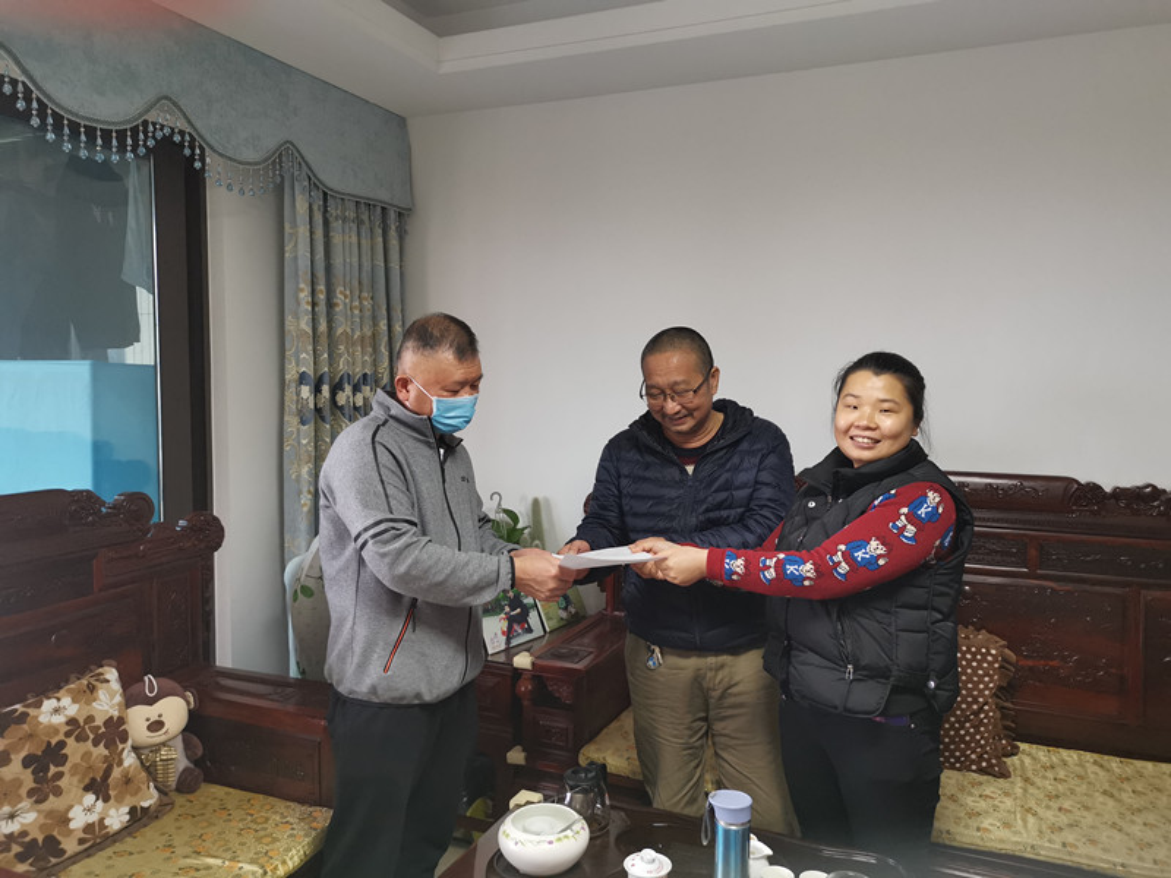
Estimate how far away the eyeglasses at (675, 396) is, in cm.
202.0
